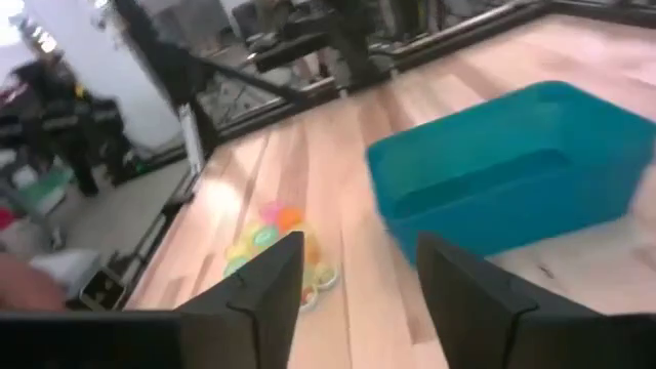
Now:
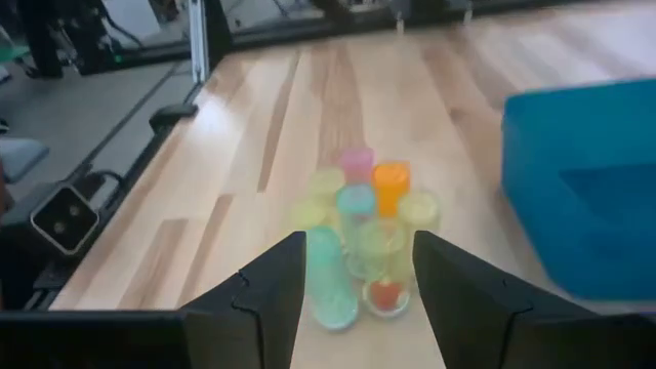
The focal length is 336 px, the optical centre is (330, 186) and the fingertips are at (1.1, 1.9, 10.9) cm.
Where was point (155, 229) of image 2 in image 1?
[163, 287]
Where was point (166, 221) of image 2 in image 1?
[170, 281]
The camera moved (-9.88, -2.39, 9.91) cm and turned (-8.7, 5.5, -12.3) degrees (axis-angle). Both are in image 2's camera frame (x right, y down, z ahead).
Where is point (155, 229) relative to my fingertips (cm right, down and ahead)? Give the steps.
Same point in image 1: (163, 287)
Lens distortion: small
Without the rotation = (163, 287) rotated by (8.7, -5.5, 12.3) degrees = (113, 196)
Shift in x = 113 - 155 = -42 px
Pixels from centre = 113 - 330 = -217 px
Depth = (focal length × move right - pixels from centre × move ahead) / shift = (336 × (-9.88) - (-217) × 9.91) / (-42) = (-3319.68 - (-2150.47)) / (-42) = -1169.21 / (-42) = 27.8 cm
Right of the camera ≈ -14.6 cm
Down from the camera ≈ 3.5 cm
From the fingertips = (right, down, depth) - fingertips = (-14.6, 3.5, 27.8) - (1.1, 1.9, 10.9) = (-15.7, 1.6, 16.9) cm
Would the fingertips close on that exact spot? no
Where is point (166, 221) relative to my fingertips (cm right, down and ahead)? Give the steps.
Same point in image 1: (170, 281)
Lens distortion: small
Without the rotation = (170, 281) rotated by (8.7, -5.5, 12.3) degrees = (121, 191)
Shift in x = 121 - 166 = -45 px
Pixels from centre = 121 - 330 = -209 px
Depth = (focal length × move right - pixels from centre × move ahead) / shift = (336 × (-9.88) - (-209) × 9.91) / (-45) = (-3319.68 - (-2071.19)) / (-45) = -1248.49 / (-45) = 27.7 cm
Right of the camera = (x - centre x) × depth / focal length = (166 - 330) × 27.7 / 336 = -13.5 cm
Down from the camera = (y - centre y) × depth / focal length = (221 - 186) × 27.7 / 336 = 2.9 cm
From the fingertips = (right, down, depth) - fingertips = (-13.5, 2.9, 27.7) - (1.1, 1.9, 10.9) = (-14.6, 1.0, 16.8) cm
Would the fingertips close on that exact spot? no
